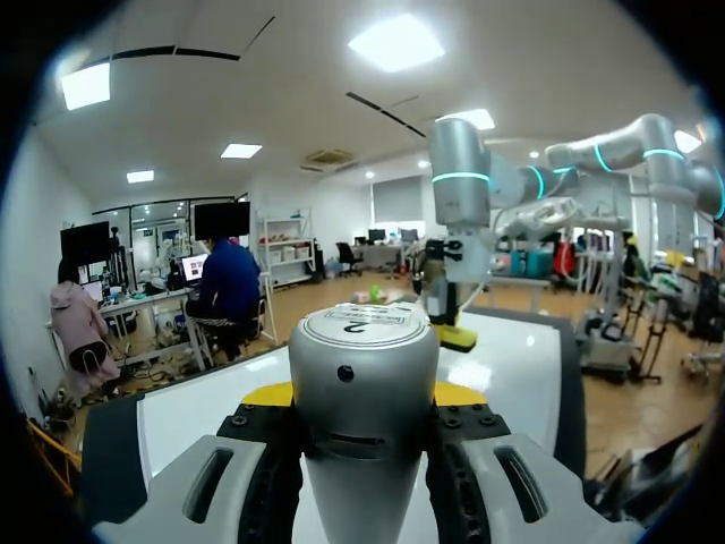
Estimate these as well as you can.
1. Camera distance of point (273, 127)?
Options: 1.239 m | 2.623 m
2.623 m
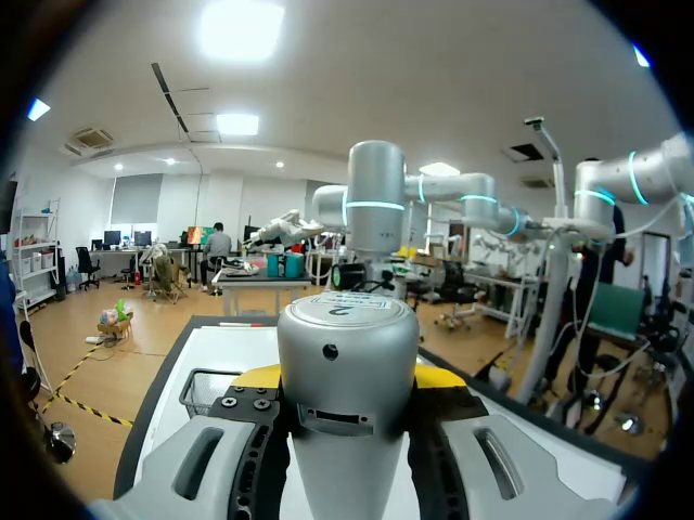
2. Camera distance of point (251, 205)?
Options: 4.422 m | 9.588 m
4.422 m
